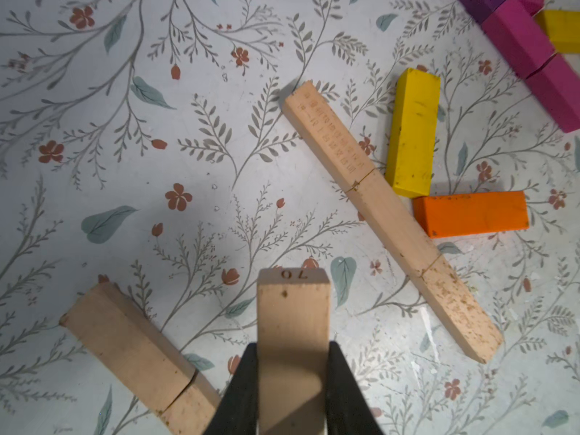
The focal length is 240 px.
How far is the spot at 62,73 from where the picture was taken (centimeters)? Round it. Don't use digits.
Sixteen centimetres
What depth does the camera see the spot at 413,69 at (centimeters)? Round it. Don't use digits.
Eighteen centimetres
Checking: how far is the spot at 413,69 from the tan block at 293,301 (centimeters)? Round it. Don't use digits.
Nineteen centimetres
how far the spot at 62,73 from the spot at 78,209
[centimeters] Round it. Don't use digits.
Eight centimetres
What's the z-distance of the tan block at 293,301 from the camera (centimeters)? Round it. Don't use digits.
Eight centimetres
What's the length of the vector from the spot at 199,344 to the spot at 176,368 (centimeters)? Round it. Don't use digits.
Two centimetres
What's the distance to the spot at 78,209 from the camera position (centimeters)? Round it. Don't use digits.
Fifteen centimetres
